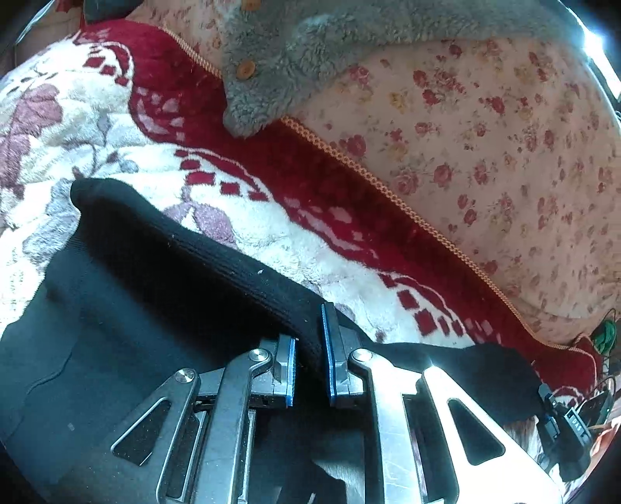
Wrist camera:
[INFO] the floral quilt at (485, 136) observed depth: 223 mm
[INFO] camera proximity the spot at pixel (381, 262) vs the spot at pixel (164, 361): The spot at pixel (164, 361)
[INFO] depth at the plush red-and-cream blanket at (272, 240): 200 mm
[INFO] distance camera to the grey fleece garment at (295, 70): 208 mm
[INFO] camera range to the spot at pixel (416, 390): 66 mm
